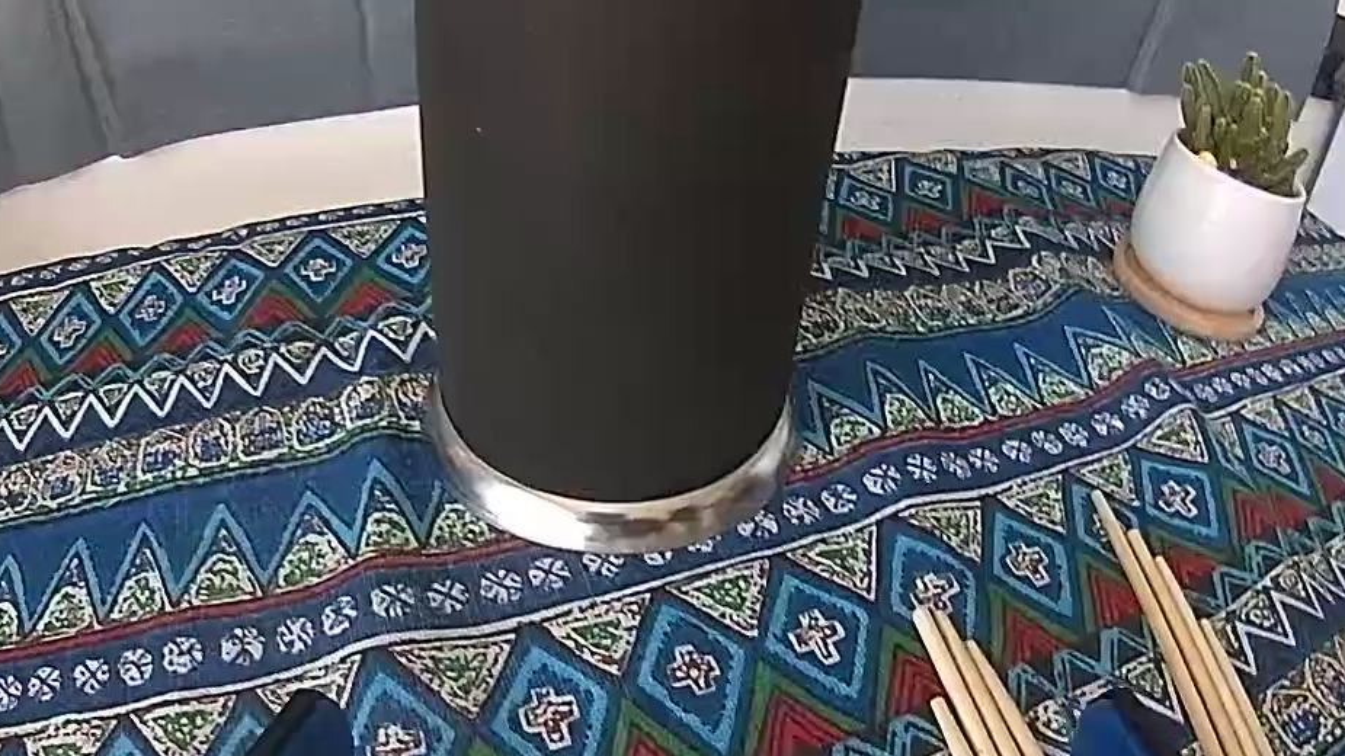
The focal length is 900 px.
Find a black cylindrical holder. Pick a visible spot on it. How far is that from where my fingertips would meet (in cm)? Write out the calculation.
Where the fingertips would meet: at (704, 680), depth ≈ 13.1 cm
Black cylindrical holder: at (633, 199), depth ≈ 18.3 cm
Ahead = object depth − fingertip depth = 18.3 − 13.1 = 5.2 cm
Right of the fingertips ≈ -1.5 cm
Down from the fingertips ≈ -8.6 cm
Straight-line distance = √(ahead² + right² + down²) = √(5.2² + (-1.5)² + (-8.6)²) = 10.2 cm
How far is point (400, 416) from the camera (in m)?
0.272
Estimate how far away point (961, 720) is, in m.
0.210
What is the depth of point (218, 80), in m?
0.387
